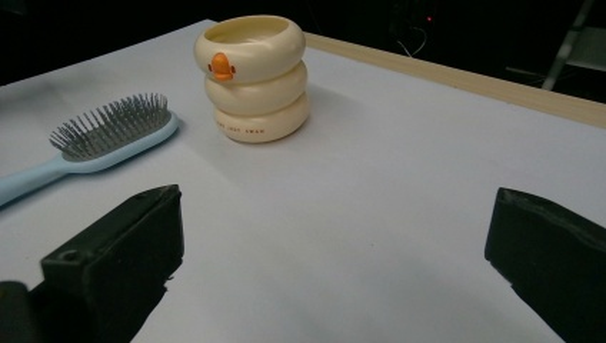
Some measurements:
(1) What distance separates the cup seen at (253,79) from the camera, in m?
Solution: Somewhere near 0.26 m.
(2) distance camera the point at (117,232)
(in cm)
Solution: The point at (117,232) sits about 6 cm away.
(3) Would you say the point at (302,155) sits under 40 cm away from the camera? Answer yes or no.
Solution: Yes
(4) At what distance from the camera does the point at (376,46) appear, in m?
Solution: That's 1.41 m.
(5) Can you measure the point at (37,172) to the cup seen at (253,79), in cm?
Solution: The distance is about 22 cm.
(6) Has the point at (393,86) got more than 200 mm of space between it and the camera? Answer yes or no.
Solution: Yes
